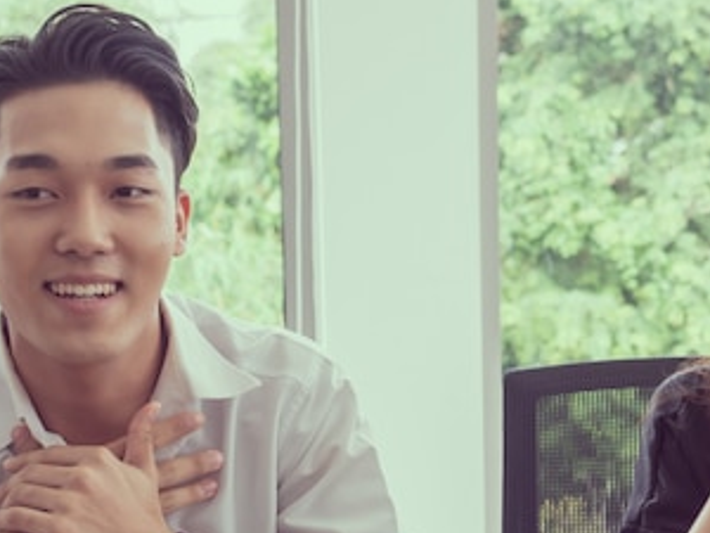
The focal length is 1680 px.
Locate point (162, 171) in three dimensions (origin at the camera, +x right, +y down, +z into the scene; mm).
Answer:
(-205, -100, 1801)

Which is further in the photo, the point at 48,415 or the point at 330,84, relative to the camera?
the point at 330,84

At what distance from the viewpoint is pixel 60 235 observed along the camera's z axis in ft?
5.67

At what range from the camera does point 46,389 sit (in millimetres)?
1833

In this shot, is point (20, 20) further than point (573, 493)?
Yes

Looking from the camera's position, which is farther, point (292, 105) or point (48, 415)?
point (292, 105)

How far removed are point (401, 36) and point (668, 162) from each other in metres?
0.56

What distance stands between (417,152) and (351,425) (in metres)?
1.23

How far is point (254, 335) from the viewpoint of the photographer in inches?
75.9

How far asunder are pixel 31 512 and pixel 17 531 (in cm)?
3

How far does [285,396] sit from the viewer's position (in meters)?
1.85

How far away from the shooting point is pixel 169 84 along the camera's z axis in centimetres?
183

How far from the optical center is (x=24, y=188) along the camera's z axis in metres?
1.74

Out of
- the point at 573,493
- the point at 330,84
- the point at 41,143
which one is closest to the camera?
the point at 41,143

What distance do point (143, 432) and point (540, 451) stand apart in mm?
567

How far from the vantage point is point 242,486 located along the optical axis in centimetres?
184

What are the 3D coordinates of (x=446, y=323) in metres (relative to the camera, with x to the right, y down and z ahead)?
(0.17, 0.10, 3.04)

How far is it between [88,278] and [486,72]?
142 centimetres

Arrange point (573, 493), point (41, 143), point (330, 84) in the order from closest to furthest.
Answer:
point (41, 143) < point (573, 493) < point (330, 84)

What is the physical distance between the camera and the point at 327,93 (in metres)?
3.02

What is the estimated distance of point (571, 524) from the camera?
2.08m

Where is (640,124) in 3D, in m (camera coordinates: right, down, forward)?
(0.53, -0.26, 3.12)

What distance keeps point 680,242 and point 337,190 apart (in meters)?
0.65
